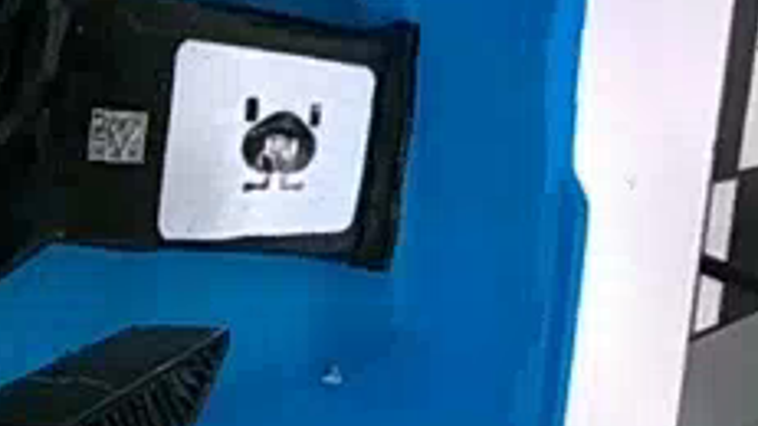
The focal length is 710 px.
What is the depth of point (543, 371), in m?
0.25
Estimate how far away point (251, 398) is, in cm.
26.2
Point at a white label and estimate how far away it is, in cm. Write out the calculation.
Position in the image: (270, 109)
Edge pixels: (257, 234), (277, 55)
Apparent size = sqrt((277 - 257)^2 + (234 - 55)^2) = 180 px
Physical size: about 5.5 cm
Distance = focal length * physical size / apparent size = 710 * 5.5 / 180 = 21.7 cm
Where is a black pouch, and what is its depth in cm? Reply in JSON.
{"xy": [168, 122], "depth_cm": 19.4}
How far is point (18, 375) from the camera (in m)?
0.21
